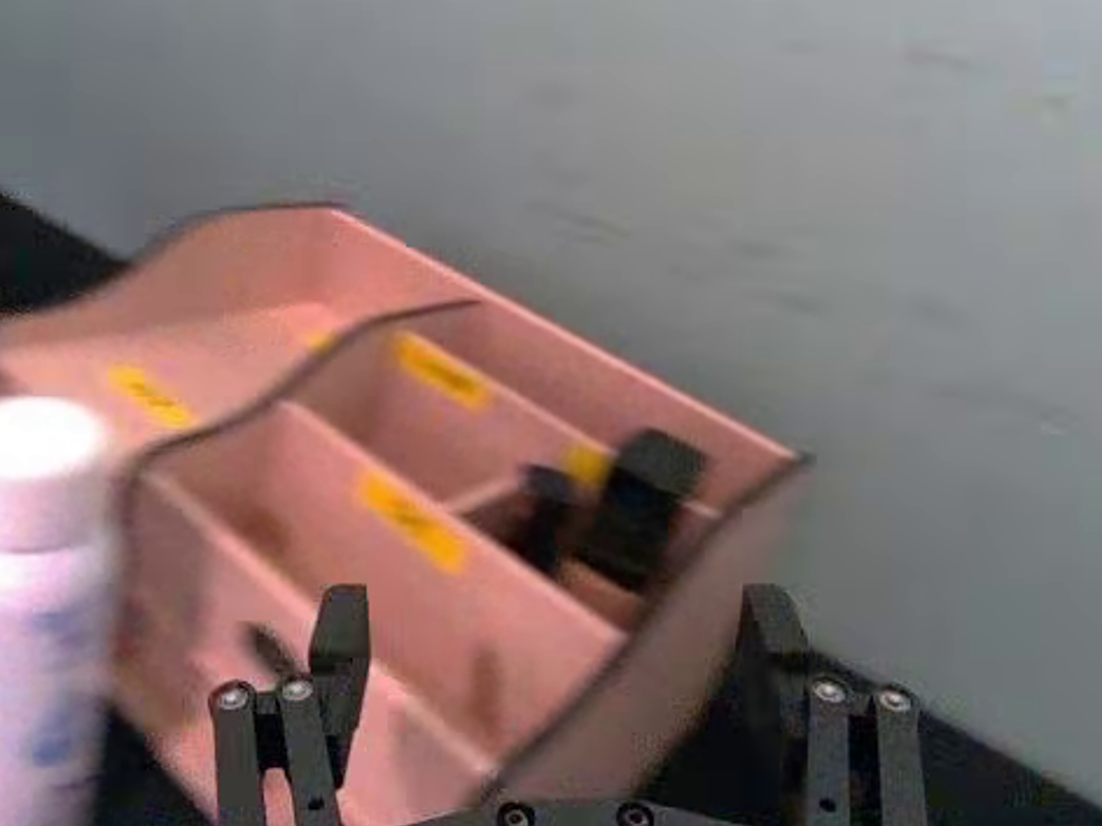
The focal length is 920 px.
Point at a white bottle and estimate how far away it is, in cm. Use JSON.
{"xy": [17, 565], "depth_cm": 22.1}
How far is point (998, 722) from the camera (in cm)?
43.7
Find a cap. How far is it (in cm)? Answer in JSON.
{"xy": [22, 456], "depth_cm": 21.6}
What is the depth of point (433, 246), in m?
0.548
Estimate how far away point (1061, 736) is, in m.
0.423
